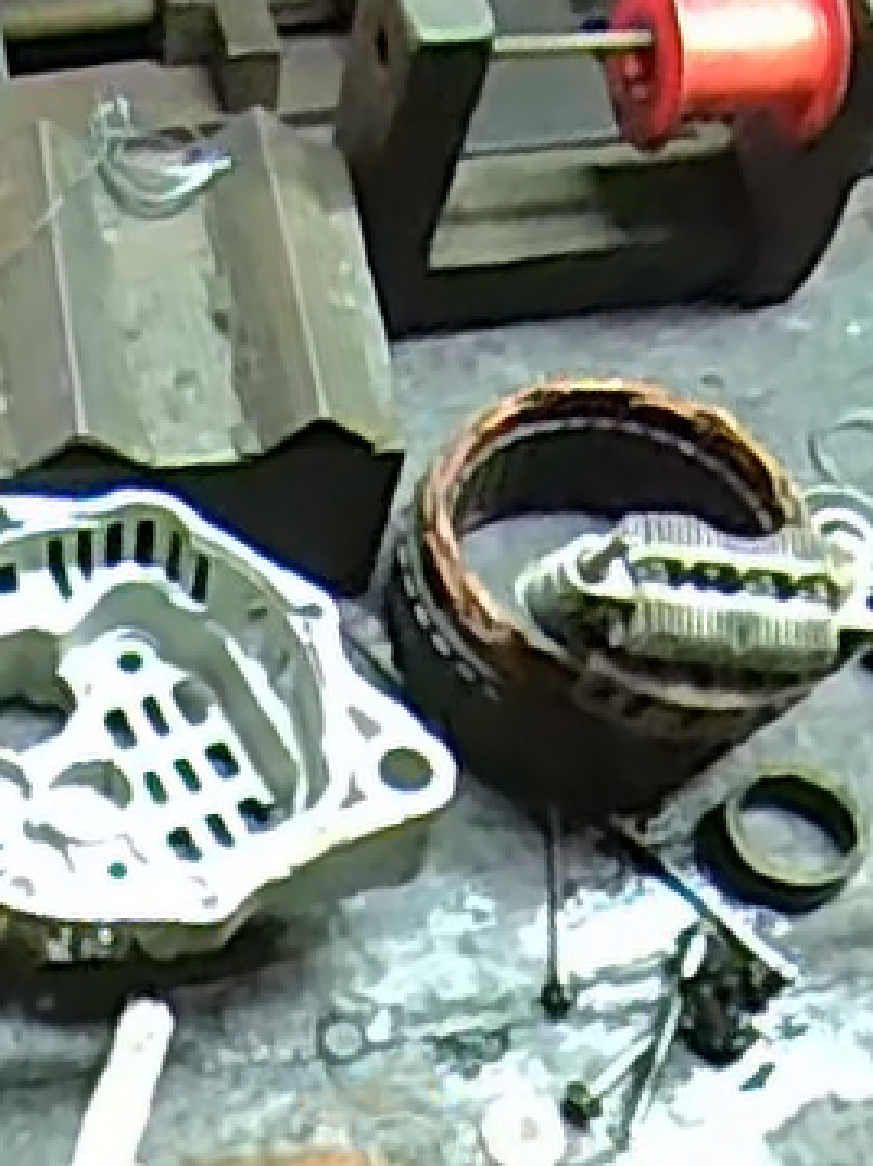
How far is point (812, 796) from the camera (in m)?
0.549
